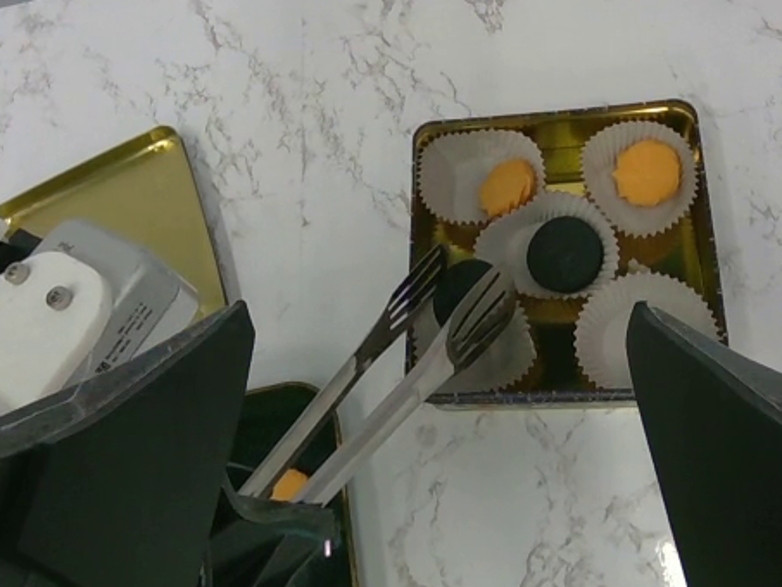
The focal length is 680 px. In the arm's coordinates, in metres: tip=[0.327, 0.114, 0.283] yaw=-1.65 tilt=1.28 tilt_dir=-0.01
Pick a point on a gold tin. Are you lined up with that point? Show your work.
Gold tin: pixel (682, 251)
Where the gripper would land if lowered straight down: (543, 446)
Gap right in the picture ~ 0.088 m
Gap up in the picture ~ 0.102 m
Picture right, in the arm's axes = (cos(yaw), sin(yaw)) = (cos(-1.65), sin(-1.65)) = (-0.079, -0.997)
Picture up, in the arm's axes = (-sin(yaw), cos(yaw)) = (0.997, -0.079)
Move = gap right * picture right + gap up * picture up = 0.088 * (-0.079, -0.997) + 0.102 * (0.997, -0.079) = (0.095, -0.096) m
New position = tip + move = (0.327, 0.114) + (0.095, -0.096) = (0.422, 0.018) m
Length of the move = sqrt(0.095**2 + (-0.096)**2) = 0.135 m
Lined up (within 0.02 m)? 0.135 >= 0.02, so no
